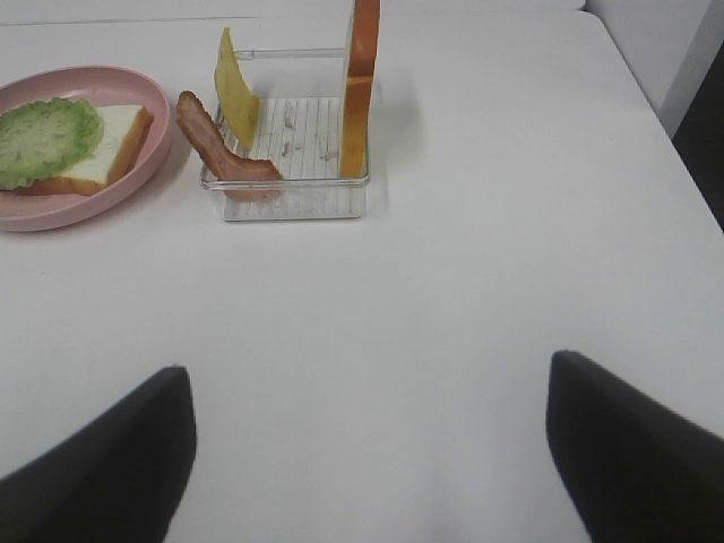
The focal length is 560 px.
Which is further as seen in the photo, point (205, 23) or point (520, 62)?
point (205, 23)

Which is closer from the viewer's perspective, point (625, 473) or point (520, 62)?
point (625, 473)

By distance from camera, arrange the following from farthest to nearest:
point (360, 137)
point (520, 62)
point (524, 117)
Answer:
1. point (520, 62)
2. point (524, 117)
3. point (360, 137)

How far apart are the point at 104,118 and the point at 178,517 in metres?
0.367

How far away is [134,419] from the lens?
0.306 feet

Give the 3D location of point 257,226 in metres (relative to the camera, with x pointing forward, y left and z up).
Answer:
(0.471, 0.087, 0.020)

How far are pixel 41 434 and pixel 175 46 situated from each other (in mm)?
450

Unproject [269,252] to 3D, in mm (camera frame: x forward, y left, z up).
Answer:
(453, 74, -2)

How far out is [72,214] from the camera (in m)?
0.455

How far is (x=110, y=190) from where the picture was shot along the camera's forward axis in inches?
18.24

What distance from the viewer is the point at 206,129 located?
445 millimetres

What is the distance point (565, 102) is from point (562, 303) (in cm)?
24.9

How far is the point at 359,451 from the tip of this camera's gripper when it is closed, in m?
0.245

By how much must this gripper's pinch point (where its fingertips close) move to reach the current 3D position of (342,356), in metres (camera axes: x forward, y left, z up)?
(0.269, 0.014, -0.042)

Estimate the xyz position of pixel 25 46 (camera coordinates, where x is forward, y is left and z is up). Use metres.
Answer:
(0.653, 0.385, 0.233)

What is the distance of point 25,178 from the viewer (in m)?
0.478

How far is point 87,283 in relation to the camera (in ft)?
1.434

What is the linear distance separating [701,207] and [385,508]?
358 millimetres

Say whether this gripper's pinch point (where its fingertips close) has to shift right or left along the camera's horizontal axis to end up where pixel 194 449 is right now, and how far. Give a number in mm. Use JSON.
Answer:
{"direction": "left", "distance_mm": 36}

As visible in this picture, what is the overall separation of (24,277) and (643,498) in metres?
0.469

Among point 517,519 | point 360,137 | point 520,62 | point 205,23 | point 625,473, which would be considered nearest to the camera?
point 625,473

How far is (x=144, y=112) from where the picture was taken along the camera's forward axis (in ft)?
1.775

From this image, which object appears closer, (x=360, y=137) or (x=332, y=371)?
(x=332, y=371)

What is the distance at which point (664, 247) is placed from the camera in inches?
17.60

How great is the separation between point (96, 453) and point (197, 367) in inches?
12.51

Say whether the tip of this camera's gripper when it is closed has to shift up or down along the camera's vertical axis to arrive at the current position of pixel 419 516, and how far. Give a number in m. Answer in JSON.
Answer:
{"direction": "down", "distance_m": 0.119}

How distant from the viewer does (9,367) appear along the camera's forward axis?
1.287 feet
